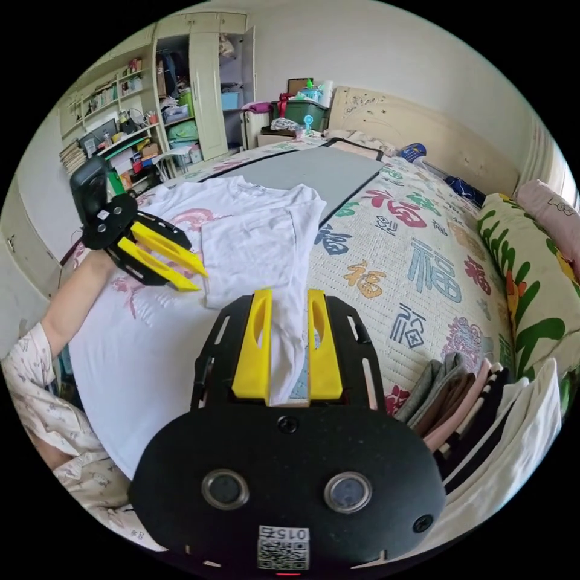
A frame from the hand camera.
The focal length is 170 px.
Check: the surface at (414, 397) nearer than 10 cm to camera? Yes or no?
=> No.
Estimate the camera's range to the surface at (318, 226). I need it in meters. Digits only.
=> 0.509
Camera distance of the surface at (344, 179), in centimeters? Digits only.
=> 76.8
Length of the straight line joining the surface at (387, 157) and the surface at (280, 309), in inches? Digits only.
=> 86.2
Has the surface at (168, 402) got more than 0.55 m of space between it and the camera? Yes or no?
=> No.
